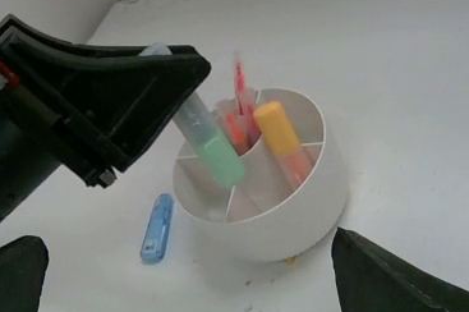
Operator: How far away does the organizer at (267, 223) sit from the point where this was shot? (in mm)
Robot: ~399mm
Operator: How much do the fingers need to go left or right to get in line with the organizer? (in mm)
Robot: 55mm right
